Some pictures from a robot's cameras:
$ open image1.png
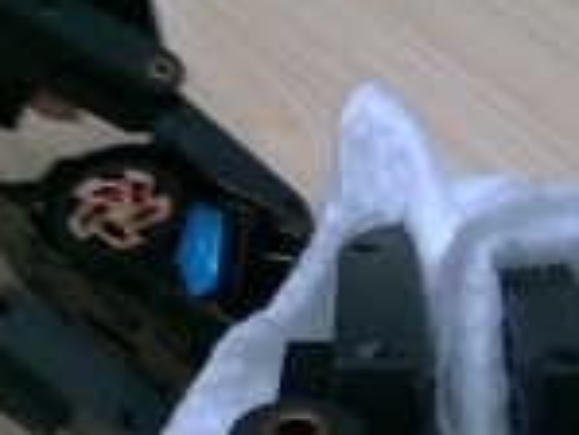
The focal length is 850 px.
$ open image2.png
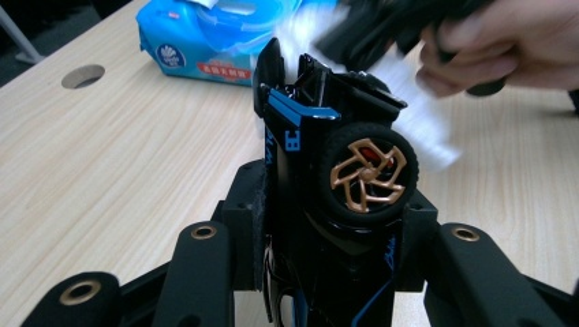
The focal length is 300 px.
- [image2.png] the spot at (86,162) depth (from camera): 269 millimetres
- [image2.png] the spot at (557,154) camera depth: 241 millimetres
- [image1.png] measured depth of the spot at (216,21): 293 millimetres
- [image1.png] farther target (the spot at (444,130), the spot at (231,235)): the spot at (444,130)
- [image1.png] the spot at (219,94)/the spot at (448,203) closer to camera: the spot at (448,203)
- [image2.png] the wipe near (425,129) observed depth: 266 millimetres
